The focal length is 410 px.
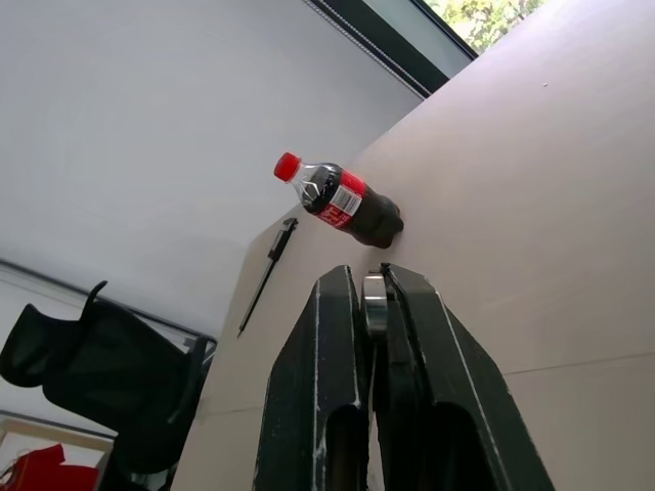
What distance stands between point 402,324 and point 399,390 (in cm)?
1.3

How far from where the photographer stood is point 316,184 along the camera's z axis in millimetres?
406

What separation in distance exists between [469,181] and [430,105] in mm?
166

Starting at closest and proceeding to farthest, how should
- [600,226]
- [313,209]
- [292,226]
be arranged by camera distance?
[600,226]
[313,209]
[292,226]

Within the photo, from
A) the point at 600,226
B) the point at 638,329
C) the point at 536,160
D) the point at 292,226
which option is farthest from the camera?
the point at 292,226

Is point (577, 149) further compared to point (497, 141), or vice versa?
point (497, 141)

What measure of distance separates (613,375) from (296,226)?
56.3 centimetres

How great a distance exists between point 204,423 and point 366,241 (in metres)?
0.456

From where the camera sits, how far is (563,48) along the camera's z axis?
35.1cm

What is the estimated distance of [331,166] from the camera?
419 millimetres

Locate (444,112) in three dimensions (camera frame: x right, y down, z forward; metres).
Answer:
(0.142, -0.157, 0.469)

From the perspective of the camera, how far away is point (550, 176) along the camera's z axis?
1.012ft

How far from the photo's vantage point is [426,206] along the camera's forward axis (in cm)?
42.3

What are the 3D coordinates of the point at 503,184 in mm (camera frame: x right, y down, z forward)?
(155, -53, 346)

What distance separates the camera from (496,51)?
43.1cm

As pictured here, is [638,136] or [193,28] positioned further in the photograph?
[193,28]

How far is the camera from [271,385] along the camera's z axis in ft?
0.214

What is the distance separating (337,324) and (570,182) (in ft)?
0.946

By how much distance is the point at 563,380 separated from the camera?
235 mm

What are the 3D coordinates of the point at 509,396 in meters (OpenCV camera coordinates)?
(0.028, 0.023, 0.061)

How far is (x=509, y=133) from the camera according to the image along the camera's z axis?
1.195ft

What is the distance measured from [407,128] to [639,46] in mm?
267
